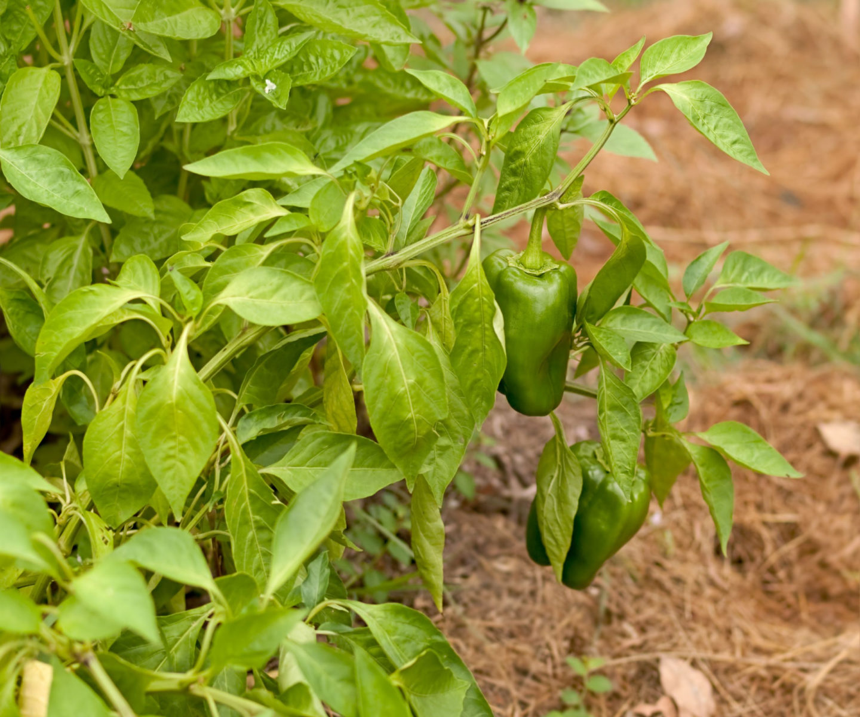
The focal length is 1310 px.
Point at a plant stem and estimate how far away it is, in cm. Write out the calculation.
Pixel: (494, 218)
Edges: (365, 272), (631, 104)
Size in the image = √((631 − 365)² + (272 − 104)²) = 315 px
Real size ≈ 18.8 cm
Depth = focal length × real size / size in the image = 1310 × 18.8 / 315 = 78.2 cm
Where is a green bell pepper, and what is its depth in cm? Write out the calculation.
Pixel: (533, 322)
Edges: (535, 213), (538, 415)
Size in the image = √((538 − 535)² + (415 − 213)²) = 202 px
Real size ≈ 13.1 cm
Depth = focal length × real size / size in the image = 1310 × 13.1 / 202 = 85.0 cm
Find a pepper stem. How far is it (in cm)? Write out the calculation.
Pixel: (535, 242)
Edges: (531, 269), (541, 207)
Size in the image = √((541 − 531)² + (269 − 207)²) = 63 px
Real size ≈ 4.1 cm
Depth = focal length × real size / size in the image = 1310 × 4.1 / 63 = 85.3 cm
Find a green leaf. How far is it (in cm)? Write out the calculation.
Pixel: (476, 336)
Edges: (476, 232), (480, 424)
Size in the image = √((480 − 476)² + (424 − 232)²) = 192 px
Real size ≈ 11.4 cm
Depth = focal length × real size / size in the image = 1310 × 11.4 / 192 = 77.8 cm
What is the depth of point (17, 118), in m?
0.806
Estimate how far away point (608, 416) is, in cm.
84.0
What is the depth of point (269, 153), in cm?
72.9
